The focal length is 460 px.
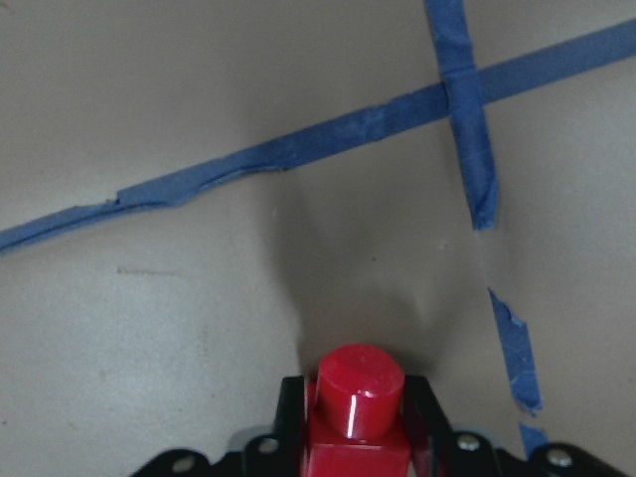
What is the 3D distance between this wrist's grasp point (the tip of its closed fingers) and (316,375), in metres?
0.02

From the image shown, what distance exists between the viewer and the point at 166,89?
0.431 feet

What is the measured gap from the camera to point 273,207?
144 mm

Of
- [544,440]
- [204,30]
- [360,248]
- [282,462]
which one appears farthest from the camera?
[544,440]

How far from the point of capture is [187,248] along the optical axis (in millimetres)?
147

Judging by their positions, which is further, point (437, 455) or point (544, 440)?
point (544, 440)

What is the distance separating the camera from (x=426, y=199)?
5.74 inches

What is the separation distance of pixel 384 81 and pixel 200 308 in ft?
0.30

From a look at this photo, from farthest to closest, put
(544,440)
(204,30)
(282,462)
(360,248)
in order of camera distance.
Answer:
(544,440), (360,248), (204,30), (282,462)

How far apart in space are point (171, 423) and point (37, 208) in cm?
8.7

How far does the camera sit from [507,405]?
0.567 ft

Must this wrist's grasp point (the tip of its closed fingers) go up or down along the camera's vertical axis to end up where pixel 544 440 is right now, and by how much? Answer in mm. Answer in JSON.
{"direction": "down", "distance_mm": 21}

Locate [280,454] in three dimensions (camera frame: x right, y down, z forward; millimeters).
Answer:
(-9, 51, 109)

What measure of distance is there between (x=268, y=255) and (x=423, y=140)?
2.37 inches

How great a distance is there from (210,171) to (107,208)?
3.4 cm

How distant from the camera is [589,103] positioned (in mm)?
139

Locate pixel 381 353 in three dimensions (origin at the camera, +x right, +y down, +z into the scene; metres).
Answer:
(0.020, 0.037, 0.150)

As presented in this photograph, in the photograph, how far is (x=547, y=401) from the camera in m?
0.17

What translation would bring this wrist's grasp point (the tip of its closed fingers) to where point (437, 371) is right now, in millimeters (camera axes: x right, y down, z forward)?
(31, -10, 6)

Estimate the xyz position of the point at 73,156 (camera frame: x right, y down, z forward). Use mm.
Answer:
(-73, -24, 136)

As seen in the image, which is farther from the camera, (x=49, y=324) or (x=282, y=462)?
(x=49, y=324)

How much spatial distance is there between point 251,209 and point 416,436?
84 mm

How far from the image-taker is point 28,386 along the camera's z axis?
0.522 ft

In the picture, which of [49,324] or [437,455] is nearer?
[437,455]

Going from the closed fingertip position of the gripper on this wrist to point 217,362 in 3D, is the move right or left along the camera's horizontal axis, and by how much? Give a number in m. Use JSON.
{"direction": "left", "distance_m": 0.047}

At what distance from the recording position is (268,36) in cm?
12.9

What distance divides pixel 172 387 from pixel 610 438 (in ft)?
0.56
